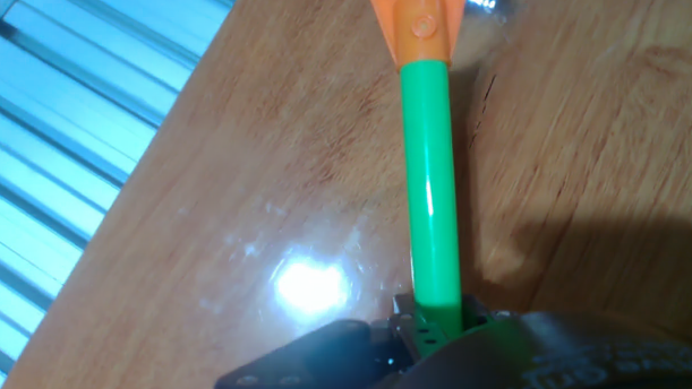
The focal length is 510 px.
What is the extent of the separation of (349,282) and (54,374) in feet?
0.63

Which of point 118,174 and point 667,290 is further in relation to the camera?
point 118,174

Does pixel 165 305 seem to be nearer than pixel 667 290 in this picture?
No

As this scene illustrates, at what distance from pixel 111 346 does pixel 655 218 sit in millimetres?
333

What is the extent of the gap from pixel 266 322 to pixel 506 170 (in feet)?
0.56

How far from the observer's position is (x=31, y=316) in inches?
12.96

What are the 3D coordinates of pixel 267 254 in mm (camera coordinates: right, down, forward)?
(-48, 37, 317)

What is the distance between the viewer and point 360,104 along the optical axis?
0.32 metres

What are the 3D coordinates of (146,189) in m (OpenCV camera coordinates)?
(-0.128, -0.003, 0.332)

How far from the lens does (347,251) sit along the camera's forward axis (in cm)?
31.1

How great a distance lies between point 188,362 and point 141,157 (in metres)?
0.13

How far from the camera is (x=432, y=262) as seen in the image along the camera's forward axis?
0.575ft

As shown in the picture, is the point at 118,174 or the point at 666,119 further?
the point at 118,174

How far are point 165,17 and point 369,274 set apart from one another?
0.22 metres

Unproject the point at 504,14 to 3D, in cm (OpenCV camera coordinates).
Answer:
(9.9, -11.3, 32.0)

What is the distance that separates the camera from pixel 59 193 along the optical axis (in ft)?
1.11

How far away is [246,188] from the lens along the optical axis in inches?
12.78

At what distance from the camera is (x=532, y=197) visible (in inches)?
11.93

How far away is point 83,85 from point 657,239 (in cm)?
37.3

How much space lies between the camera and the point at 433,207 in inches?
6.96

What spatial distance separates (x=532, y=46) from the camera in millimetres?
316
